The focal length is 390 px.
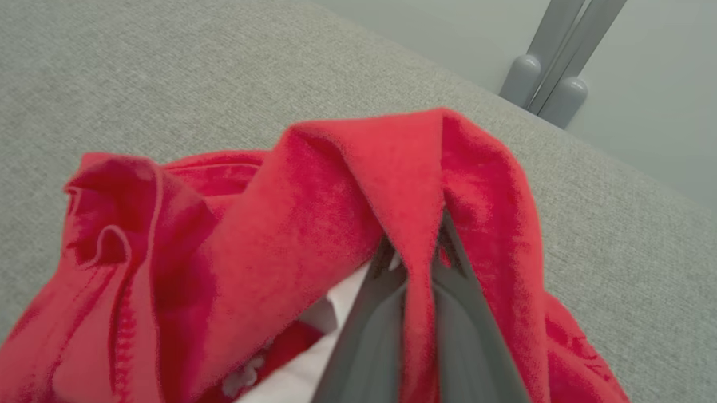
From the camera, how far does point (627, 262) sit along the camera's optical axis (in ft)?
0.634

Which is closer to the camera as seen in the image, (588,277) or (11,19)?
(588,277)

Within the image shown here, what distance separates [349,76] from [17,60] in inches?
7.33

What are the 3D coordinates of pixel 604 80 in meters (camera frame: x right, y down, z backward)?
(0.308, -0.152, -0.459)

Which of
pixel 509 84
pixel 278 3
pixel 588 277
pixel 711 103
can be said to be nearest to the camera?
pixel 588 277

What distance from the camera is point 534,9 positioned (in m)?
0.452

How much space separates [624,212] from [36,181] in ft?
0.992

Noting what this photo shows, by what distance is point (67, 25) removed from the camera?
0.829ft

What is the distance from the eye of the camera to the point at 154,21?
26.2 cm

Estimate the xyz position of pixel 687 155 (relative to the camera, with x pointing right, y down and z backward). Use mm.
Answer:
(420, -58, -453)

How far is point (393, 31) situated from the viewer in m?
0.602

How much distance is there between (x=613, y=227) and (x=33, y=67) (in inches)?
13.18

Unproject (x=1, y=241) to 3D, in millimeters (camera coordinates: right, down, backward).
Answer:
(-146, 16, -174)

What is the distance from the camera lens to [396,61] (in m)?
0.276

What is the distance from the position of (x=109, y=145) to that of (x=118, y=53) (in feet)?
0.239

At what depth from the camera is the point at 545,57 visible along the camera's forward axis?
484mm

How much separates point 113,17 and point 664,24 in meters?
0.503

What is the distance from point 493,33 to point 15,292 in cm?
53.3

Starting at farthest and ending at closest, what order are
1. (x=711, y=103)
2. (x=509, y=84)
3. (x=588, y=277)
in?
(x=509, y=84) → (x=711, y=103) → (x=588, y=277)

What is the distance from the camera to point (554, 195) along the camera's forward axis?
21.4cm

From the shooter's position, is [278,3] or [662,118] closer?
[278,3]

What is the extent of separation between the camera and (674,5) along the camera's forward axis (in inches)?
14.24

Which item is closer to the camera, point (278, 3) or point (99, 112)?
point (99, 112)
